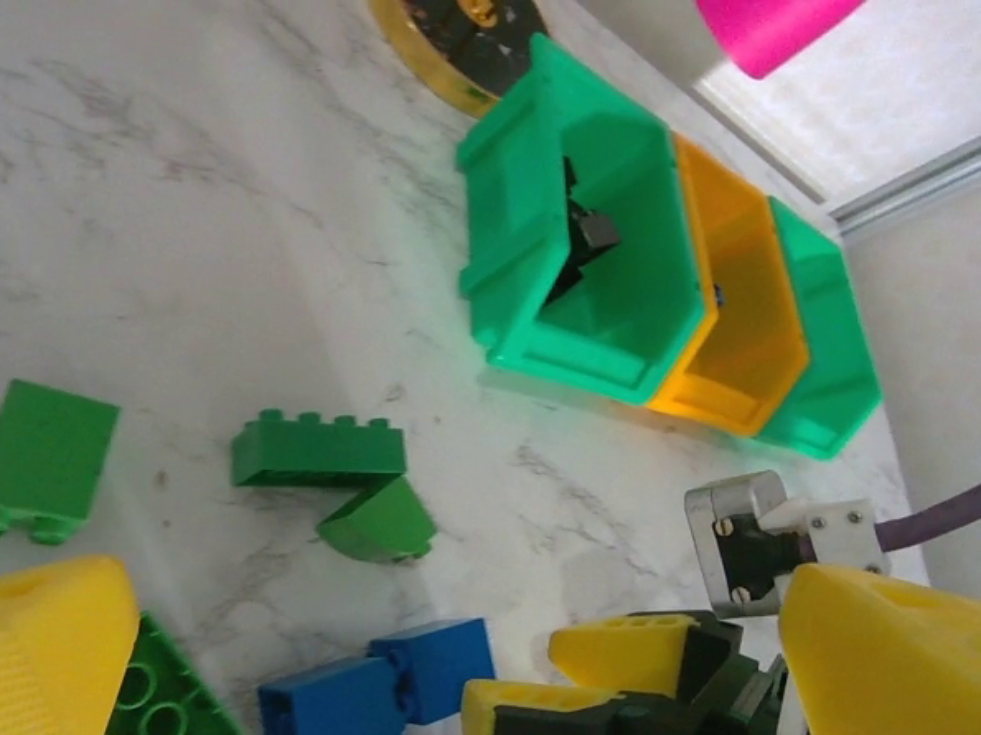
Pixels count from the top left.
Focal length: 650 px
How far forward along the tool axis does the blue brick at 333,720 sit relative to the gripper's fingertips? 6.6 cm
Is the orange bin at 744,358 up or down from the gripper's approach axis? down
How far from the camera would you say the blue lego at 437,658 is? 24.9 cm
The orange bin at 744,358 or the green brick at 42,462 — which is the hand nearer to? the green brick
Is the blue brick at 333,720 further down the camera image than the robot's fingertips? yes
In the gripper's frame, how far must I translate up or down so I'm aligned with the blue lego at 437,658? down: 13.9 cm
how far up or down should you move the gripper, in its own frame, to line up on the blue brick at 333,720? down: 13.2 cm
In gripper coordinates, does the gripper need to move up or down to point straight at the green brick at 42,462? down
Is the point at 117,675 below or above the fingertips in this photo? below
